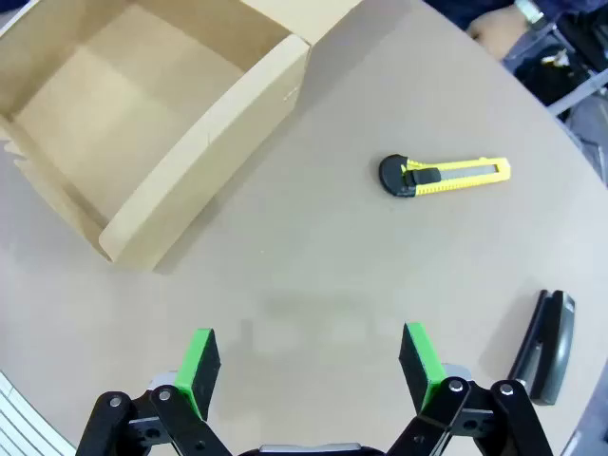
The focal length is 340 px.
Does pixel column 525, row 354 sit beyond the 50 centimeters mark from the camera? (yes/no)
no
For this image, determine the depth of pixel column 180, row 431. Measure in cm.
7.9 centimeters
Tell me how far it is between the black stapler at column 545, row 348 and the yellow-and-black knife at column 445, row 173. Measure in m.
0.193 meters
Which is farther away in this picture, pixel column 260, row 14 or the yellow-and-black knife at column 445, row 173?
the yellow-and-black knife at column 445, row 173
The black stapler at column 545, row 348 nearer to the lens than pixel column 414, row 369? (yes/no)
no
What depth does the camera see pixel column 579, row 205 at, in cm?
33.1 centimeters
